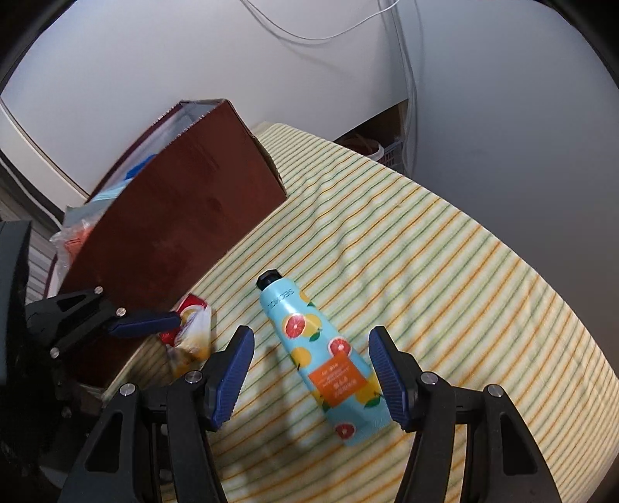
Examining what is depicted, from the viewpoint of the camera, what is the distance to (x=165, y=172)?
0.113 m

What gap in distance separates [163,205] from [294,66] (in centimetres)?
29.4

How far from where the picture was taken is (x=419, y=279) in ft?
0.396

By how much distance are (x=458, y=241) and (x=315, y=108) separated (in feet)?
1.088

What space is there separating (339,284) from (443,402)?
0.290ft

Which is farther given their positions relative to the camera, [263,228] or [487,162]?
[487,162]

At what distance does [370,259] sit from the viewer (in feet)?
0.447

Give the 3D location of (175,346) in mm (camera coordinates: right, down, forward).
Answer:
(-91, 54, 135)

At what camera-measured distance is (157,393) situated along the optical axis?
6.3 centimetres

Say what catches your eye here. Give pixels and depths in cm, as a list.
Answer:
- red box (182, 217): 13.8 cm
- citrus tube (324, 355): 11.1 cm

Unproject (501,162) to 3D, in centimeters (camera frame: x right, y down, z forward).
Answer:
(38.3, -20.8, 33.2)

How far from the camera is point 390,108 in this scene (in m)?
0.444

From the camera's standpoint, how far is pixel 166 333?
139 millimetres

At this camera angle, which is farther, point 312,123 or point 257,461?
point 312,123

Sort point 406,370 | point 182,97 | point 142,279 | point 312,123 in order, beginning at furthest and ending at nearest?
point 312,123
point 182,97
point 142,279
point 406,370

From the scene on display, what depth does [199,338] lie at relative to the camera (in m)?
0.137

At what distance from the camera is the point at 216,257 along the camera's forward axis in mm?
176

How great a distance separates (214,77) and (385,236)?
0.289 m
